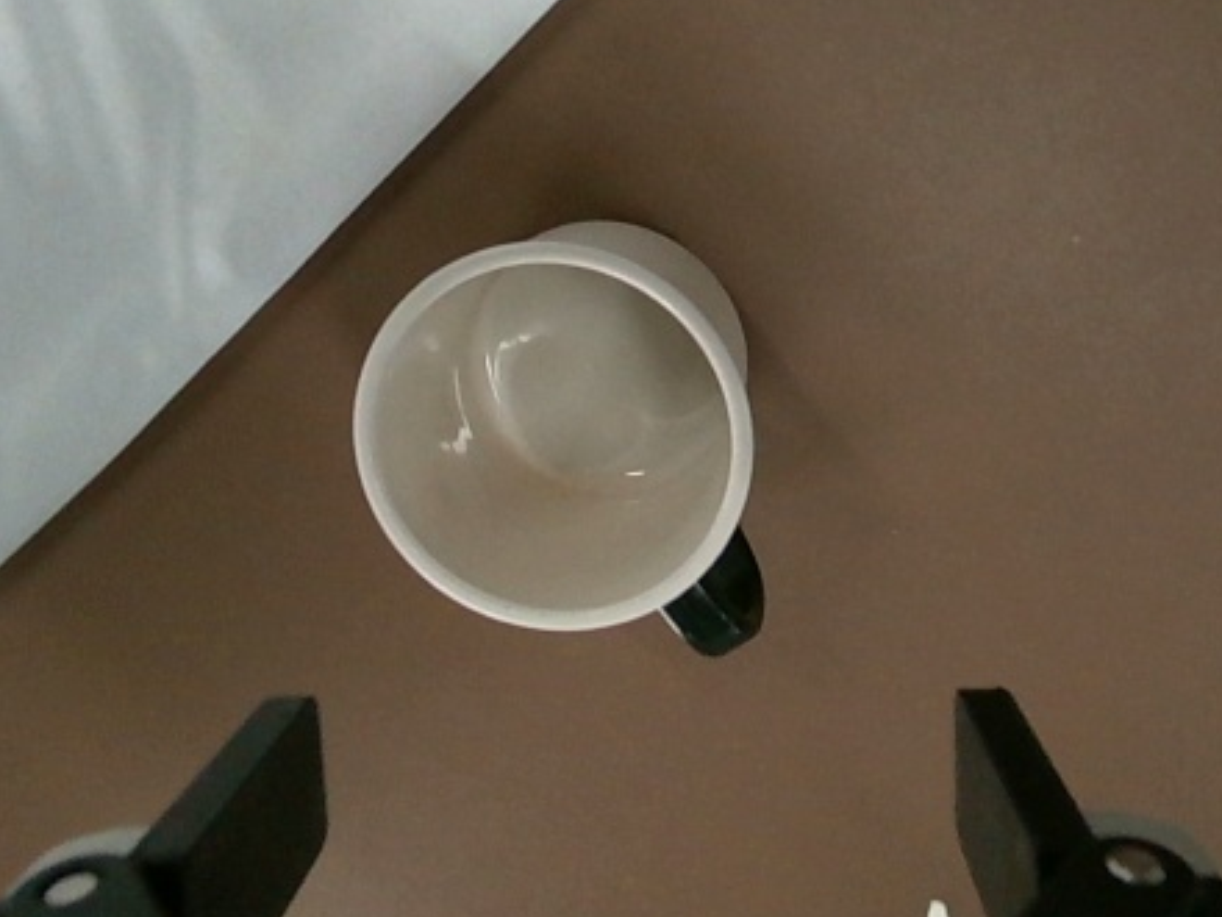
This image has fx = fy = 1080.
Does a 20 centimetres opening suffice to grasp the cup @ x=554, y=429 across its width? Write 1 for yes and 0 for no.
1
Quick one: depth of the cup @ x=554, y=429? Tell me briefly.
Around 34.0 centimetres.
